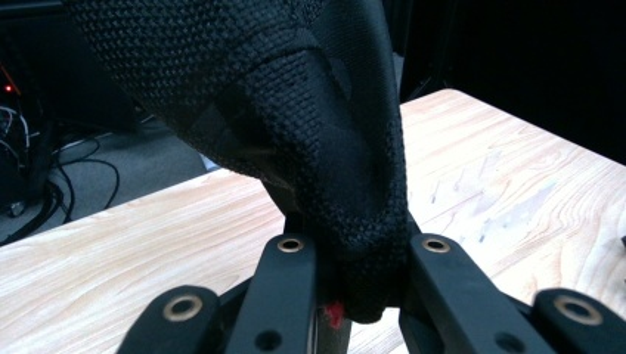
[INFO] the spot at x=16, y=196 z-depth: 122.0 centimetres
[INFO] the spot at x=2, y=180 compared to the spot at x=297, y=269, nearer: The spot at x=297, y=269
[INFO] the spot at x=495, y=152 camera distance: 47.9 centimetres
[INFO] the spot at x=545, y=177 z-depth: 43.5 centimetres
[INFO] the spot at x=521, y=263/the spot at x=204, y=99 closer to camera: The spot at x=204, y=99
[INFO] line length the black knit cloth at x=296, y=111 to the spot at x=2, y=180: 158.7 centimetres
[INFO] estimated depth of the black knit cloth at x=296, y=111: 7.1 centimetres
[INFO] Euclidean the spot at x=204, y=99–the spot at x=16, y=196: 161.1 centimetres
